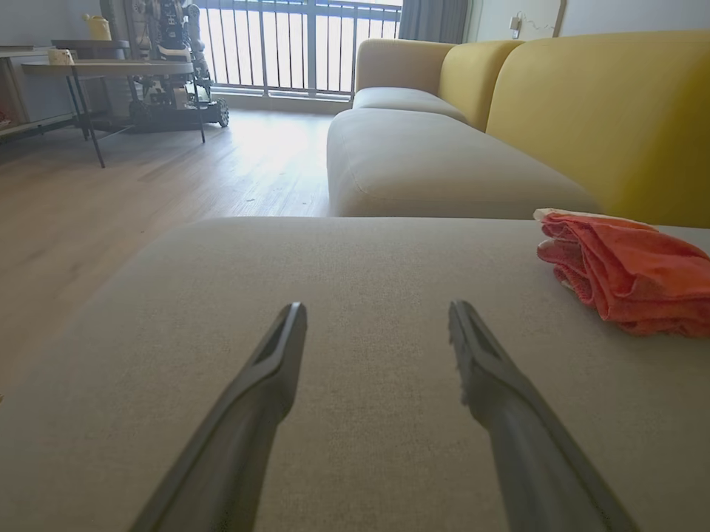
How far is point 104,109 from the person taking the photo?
284.5 centimetres

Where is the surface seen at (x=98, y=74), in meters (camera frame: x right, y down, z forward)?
(-1.203, -0.903, 1.746)

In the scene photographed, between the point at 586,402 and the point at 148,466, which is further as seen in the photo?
the point at 586,402

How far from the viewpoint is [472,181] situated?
2.460ft

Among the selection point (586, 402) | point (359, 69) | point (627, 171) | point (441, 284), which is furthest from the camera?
point (359, 69)

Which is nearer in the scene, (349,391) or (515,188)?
(349,391)

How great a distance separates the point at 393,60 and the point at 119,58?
74.92 inches

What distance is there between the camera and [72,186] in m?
1.653

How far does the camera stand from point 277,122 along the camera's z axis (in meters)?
3.183

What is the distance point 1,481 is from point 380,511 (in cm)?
21.4

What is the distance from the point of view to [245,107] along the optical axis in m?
3.789

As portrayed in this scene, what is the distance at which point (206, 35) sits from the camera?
3.646 metres

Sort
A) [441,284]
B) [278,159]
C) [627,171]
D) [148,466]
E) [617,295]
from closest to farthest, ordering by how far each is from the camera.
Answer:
[148,466]
[617,295]
[441,284]
[627,171]
[278,159]

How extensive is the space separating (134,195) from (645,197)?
1.793 meters

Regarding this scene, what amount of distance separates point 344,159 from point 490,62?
1.166 meters

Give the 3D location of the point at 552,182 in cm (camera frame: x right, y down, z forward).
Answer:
(44.0, -18.7, 78.7)

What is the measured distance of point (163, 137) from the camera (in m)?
2.510

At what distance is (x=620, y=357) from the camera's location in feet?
0.869

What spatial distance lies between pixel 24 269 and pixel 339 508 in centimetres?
132.8

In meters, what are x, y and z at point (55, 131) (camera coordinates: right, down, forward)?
(-2.069, -0.936, 2.565)

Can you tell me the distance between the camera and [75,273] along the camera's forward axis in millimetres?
1077

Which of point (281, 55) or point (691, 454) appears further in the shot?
point (281, 55)

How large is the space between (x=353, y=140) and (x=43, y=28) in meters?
2.773
